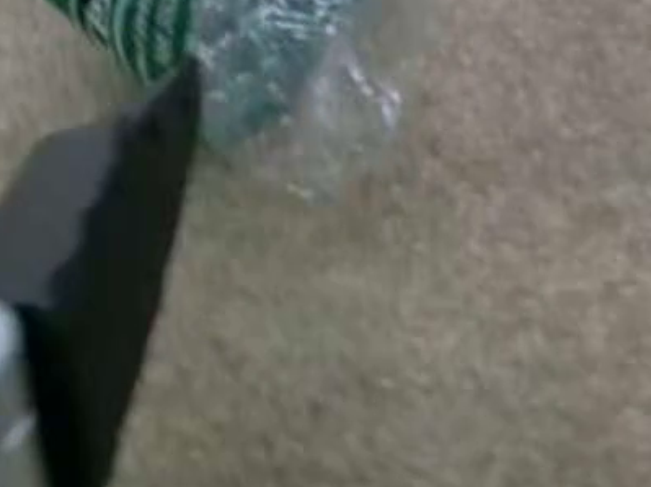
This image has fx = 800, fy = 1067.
true distance the point at (x=428, y=82) to the point at (x=369, y=331) (centimetres) = 7
the point at (x=369, y=331) depth from viewpoint (centimetres) = 19
the point at (x=563, y=56) depth from viewpoint (centimetres) = 24
direct distance the point at (x=521, y=334)–the point at (x=563, y=56) (centimetres) = 8
measured depth of the point at (x=444, y=378) (centimetres) = 18
